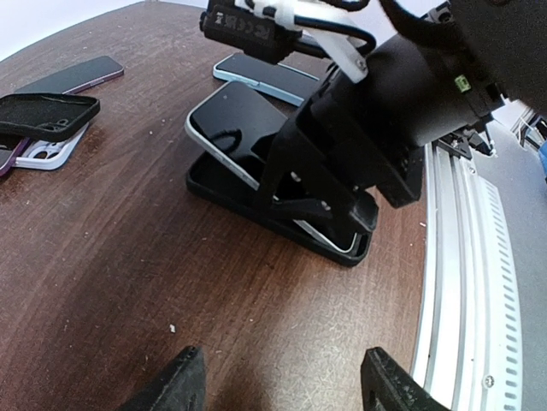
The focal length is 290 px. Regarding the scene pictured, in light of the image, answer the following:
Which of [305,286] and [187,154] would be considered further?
[187,154]

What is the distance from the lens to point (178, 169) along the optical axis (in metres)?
0.226

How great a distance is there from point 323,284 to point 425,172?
8.10 inches

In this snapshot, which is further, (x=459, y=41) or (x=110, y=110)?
(x=110, y=110)

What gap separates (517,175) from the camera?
383mm

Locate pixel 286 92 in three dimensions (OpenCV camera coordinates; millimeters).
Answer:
(6, -143, 318)

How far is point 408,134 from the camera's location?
0.406 ft

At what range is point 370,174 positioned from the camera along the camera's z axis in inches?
5.14

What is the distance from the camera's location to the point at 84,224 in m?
0.175

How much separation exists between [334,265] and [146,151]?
18.3 cm

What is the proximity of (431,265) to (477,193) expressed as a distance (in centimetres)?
16.4

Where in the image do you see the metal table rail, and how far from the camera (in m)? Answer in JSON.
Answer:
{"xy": [479, 257], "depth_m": 0.240}

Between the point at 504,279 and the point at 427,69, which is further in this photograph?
the point at 504,279

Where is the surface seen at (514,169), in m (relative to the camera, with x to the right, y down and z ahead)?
(0.415, -0.079, 0.393)

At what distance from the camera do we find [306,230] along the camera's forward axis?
201mm

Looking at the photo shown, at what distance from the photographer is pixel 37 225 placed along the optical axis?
0.163m

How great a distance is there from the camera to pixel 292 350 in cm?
16.0

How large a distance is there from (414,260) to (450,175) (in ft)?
0.536

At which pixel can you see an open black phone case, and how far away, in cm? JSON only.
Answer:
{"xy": [224, 192], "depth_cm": 21.4}
